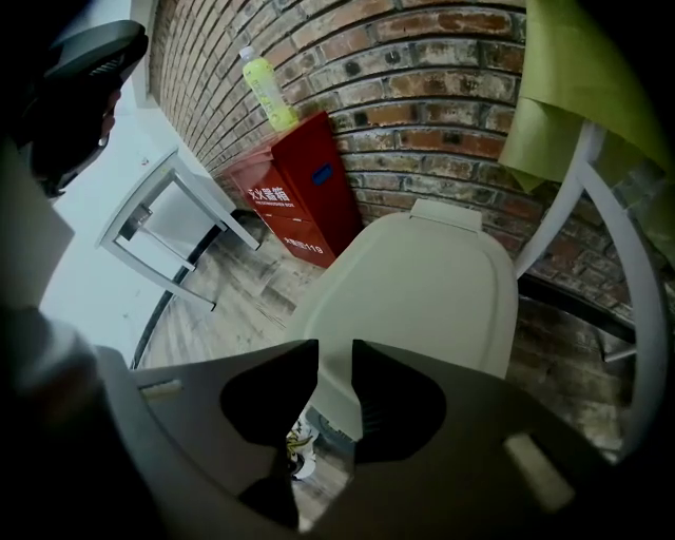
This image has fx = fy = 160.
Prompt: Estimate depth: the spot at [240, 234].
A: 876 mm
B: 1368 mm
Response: A: 876 mm

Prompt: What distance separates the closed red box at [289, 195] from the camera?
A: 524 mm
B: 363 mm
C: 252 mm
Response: B: 363 mm

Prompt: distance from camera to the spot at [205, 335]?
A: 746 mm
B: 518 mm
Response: A: 746 mm

